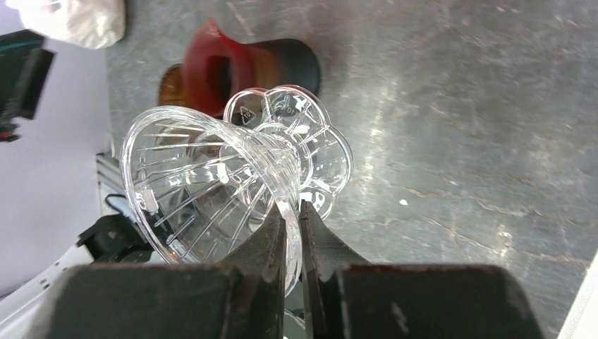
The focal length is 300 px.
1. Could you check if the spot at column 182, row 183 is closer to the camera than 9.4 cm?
No
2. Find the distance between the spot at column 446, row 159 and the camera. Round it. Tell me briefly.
Around 30 cm.
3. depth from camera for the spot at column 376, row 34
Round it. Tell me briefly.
About 31 cm from the camera.
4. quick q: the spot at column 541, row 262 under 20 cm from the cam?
No
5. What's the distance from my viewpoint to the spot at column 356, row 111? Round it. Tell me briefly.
Close to 34 cm.
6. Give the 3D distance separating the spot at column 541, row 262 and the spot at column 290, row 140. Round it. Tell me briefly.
About 26 cm.
